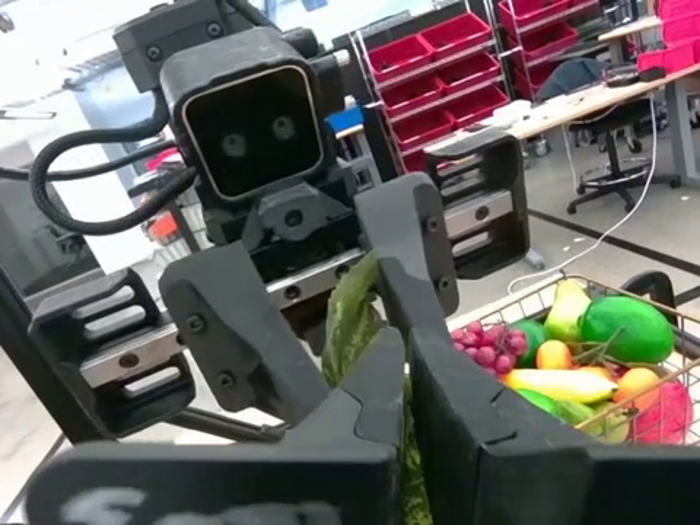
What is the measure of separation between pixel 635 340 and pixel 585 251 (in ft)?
7.97

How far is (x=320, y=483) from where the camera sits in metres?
0.04

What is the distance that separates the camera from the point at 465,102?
4240 millimetres

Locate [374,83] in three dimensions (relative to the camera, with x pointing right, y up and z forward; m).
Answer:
(0.216, 1.594, 4.214)

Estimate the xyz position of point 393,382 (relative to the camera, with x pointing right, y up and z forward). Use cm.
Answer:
(0.7, -1.9, 7.6)

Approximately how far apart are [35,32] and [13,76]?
44.7 centimetres

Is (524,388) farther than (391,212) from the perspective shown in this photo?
Yes

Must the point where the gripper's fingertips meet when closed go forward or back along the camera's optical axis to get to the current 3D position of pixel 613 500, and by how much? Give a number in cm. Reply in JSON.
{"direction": "back", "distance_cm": 7.4}

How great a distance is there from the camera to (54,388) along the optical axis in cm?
56.6

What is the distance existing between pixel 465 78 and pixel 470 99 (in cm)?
19.2

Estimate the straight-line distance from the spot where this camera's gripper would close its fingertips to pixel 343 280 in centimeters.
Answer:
3.7

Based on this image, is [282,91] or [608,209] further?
[608,209]

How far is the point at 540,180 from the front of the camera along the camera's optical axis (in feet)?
12.98

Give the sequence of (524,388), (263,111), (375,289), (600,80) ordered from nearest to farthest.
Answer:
(375,289), (263,111), (524,388), (600,80)

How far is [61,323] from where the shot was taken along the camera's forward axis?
0.514 ft

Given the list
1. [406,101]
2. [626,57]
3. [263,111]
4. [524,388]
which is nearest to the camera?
[263,111]

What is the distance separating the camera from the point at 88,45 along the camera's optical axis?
169.16 inches

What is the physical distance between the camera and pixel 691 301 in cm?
192.0

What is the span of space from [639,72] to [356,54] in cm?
244.2

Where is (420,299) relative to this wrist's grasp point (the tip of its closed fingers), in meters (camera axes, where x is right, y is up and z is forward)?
(0.008, 0.008, 0.028)

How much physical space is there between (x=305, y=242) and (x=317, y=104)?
0.165 feet

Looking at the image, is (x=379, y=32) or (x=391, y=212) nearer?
(x=391, y=212)

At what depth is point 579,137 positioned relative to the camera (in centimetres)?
330.4

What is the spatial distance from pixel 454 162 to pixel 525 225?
0.146ft

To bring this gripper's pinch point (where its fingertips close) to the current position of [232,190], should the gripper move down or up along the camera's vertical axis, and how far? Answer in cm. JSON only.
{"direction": "up", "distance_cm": 4.6}

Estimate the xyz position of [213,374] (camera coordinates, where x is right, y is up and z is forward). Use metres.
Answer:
(-0.046, -0.038, 0.159)

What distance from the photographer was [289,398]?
0.14 metres
